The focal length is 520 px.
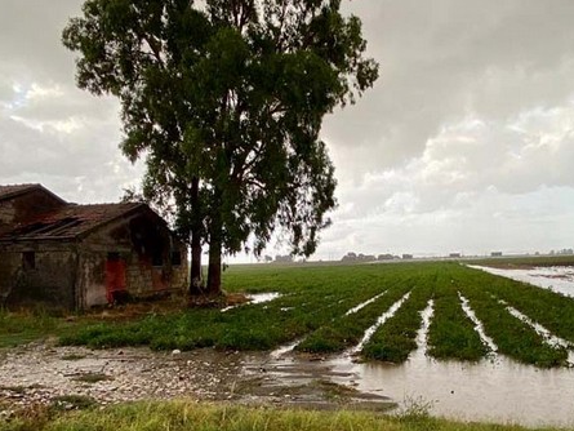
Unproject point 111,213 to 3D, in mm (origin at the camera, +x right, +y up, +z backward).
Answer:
(-8404, 101, -24447)

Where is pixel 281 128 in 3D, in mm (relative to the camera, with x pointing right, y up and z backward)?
(-295, 4297, -25597)

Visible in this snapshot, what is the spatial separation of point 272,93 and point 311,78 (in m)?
1.93

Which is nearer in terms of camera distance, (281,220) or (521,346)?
(521,346)

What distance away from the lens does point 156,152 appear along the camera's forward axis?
26.1 m

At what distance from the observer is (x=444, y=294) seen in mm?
30380

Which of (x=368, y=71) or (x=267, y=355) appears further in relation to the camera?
(x=368, y=71)

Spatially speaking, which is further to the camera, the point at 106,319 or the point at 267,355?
the point at 106,319

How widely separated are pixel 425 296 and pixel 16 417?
25.8 metres

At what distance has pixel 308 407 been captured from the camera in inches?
341

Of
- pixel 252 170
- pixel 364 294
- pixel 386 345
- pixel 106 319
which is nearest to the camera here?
pixel 386 345

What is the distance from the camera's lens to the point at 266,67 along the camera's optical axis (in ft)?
78.7

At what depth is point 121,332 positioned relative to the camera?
15951mm

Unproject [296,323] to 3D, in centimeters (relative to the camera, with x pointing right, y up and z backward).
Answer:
(29, -381, -1830)

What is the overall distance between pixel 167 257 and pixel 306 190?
8.69 m

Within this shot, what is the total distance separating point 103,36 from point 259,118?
9388 mm

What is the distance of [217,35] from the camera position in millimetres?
23975

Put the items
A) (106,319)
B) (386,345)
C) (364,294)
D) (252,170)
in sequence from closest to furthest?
1. (386,345)
2. (106,319)
3. (252,170)
4. (364,294)

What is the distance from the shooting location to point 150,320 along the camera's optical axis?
61.4 ft

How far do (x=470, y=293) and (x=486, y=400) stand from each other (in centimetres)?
2270

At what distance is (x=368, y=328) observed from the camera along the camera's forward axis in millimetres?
18099

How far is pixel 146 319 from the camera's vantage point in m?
19.5

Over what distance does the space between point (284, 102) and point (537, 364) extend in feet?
54.9
